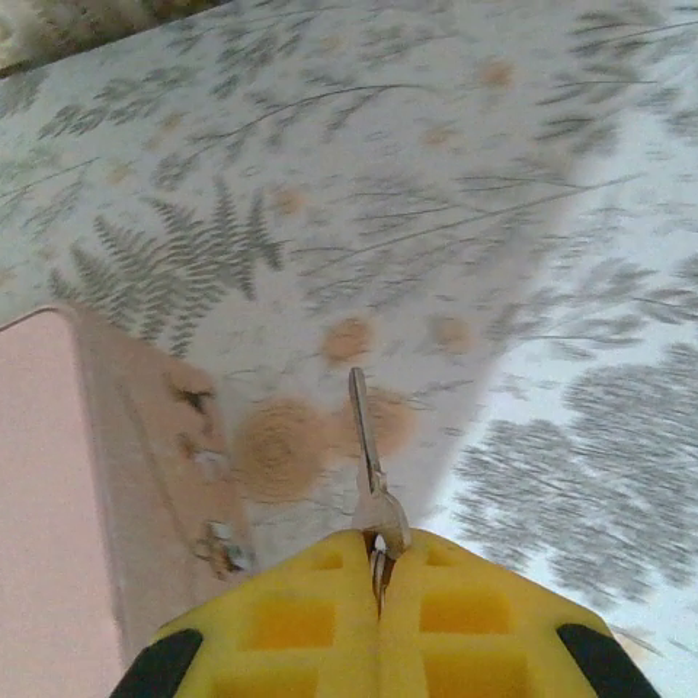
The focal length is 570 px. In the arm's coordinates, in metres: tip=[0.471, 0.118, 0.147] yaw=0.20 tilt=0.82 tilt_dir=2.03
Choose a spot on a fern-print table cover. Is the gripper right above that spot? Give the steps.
Fern-print table cover: pixel (585, 185)
Spot straight below the gripper: (468, 558)
Offset right in the picture ≈ 0.062 m
Offset up in the picture ≈ 0.151 m
Picture right, in the arm's axes = (cos(yaw), sin(yaw)) = (cos(0.20), sin(0.20)) = (0.980, 0.199)
Picture up, in the arm's axes = (-sin(yaw), cos(yaw)) = (-0.199, 0.980)
Move = offset right × picture right + offset up × picture up = 0.062 × (0.980, 0.199) + 0.151 × (-0.199, 0.980) = (0.031, 0.160) m
Goal = tip + move = (0.471, 0.118) + (0.031, 0.160) = (0.502, 0.278) m
Length of the move = √(0.031² + 0.160²) = 0.163 m
Lined up (within 0.02 m)? 0.163 ≥ 0.02, so no
